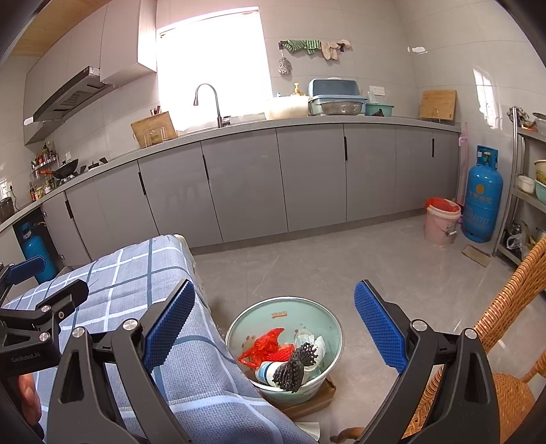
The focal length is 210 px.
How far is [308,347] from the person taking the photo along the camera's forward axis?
338mm

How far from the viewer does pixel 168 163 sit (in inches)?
42.59

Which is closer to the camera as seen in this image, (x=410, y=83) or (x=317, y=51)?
(x=317, y=51)

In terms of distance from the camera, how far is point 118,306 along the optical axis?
0.307 m

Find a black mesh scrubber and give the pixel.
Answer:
[294,371]

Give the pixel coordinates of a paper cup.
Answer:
(267, 371)

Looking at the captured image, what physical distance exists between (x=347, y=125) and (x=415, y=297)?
100.8cm

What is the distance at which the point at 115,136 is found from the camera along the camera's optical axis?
4.585 ft

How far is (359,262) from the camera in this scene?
1100 millimetres

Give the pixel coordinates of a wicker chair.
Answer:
(502, 312)

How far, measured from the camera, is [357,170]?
1.232m

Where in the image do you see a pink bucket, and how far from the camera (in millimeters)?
(441, 221), 986 millimeters

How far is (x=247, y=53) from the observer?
4.234 feet

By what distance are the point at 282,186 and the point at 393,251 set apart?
0.783 meters

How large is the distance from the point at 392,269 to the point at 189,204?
1.227 metres

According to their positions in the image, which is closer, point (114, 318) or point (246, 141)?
point (114, 318)

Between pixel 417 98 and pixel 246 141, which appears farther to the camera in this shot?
pixel 417 98

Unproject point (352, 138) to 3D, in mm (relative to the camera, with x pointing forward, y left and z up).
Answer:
(1138, -478, 522)

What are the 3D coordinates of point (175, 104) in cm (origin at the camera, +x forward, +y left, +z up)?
(139.4, 80.7, 98.7)

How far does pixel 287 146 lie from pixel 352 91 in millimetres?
810

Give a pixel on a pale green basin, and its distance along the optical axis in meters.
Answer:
[328,319], 0.392 meters

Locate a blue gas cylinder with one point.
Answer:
[483, 197]

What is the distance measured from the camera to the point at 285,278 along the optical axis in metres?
1.084
